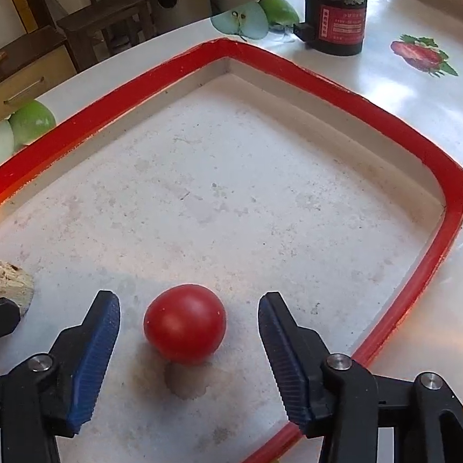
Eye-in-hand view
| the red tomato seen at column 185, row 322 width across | 3.3 centimeters |
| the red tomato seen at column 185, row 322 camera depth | 11.9 centimeters |
